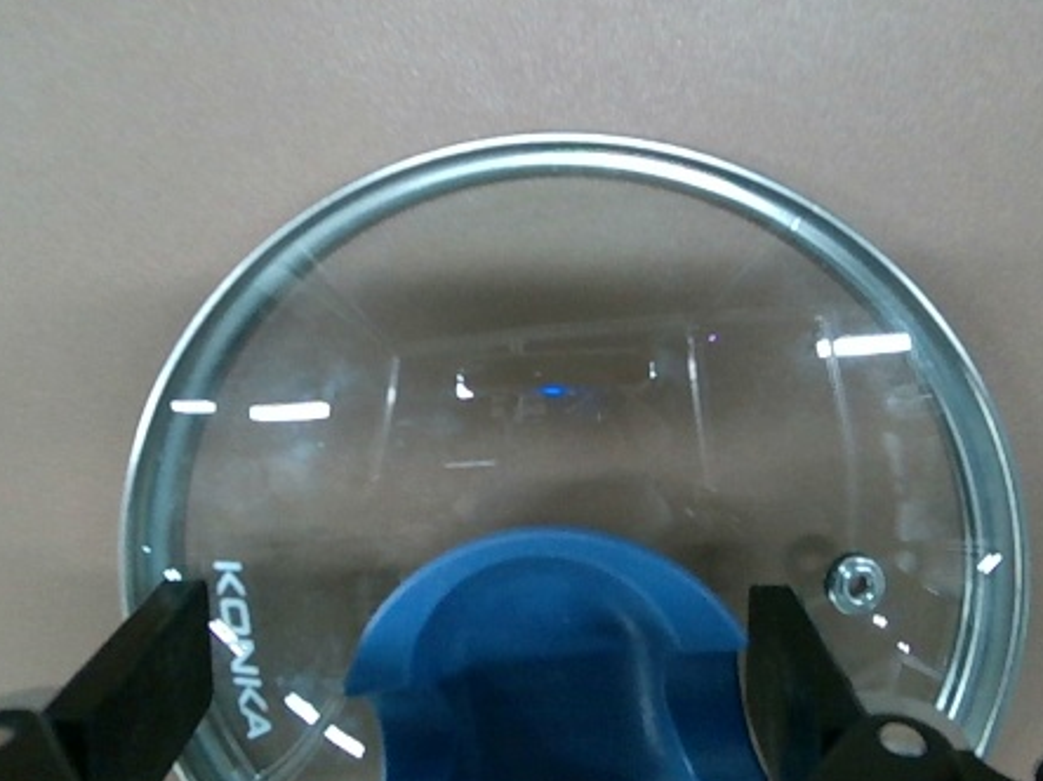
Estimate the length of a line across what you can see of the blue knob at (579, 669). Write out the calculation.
Physical size ≈ 6.1 cm
Opposite edges: (349, 669), (738, 669)
Size in the image = 738 - 349 = 389 px
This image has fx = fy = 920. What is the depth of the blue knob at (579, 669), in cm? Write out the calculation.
Distance = focal length * physical size / size in the image = 920 * 6.1 / 389 = 14.4 cm
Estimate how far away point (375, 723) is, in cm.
17.8
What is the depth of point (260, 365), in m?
0.17
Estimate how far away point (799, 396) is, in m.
0.17
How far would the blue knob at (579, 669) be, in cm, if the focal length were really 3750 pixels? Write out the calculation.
Distance = focal length * physical size / size in the image = 3750 * 6.1 / 389 = 58.8 cm
